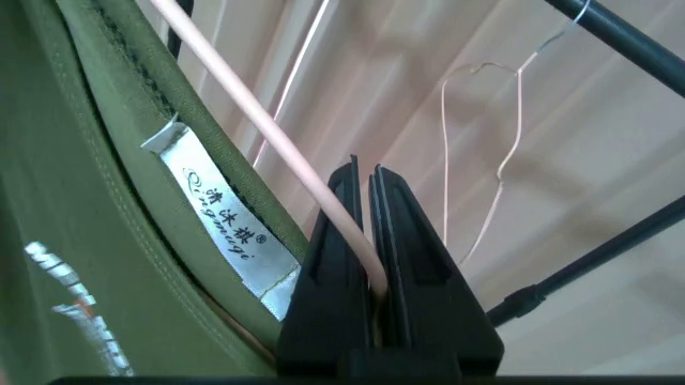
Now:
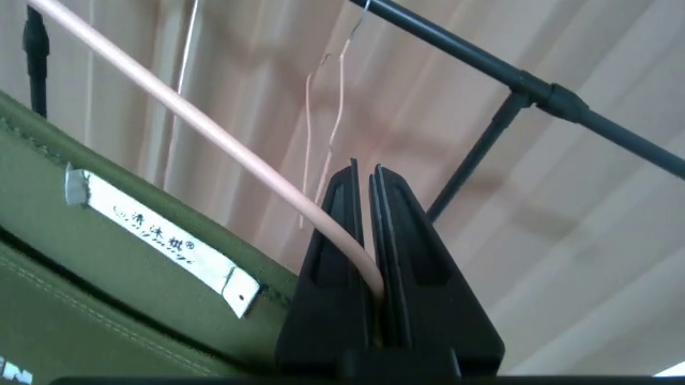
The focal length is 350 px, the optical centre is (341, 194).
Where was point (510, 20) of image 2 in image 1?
out of view
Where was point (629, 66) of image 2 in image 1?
out of view
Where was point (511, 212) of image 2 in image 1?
[637, 276]
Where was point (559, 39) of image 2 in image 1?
out of view
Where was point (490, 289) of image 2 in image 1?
[580, 352]
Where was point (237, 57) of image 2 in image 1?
[364, 43]
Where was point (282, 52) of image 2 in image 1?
[416, 47]
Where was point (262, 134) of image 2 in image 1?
[369, 129]
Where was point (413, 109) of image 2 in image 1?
[552, 137]
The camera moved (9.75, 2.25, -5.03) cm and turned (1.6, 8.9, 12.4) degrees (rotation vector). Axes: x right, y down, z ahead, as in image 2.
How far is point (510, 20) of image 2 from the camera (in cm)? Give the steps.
Match in image 1: out of view, so can't triangulate
Depth ≈ 59.9 cm
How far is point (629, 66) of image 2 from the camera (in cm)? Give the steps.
Match in image 1: out of view, so can't triangulate
Depth ≈ 60.9 cm
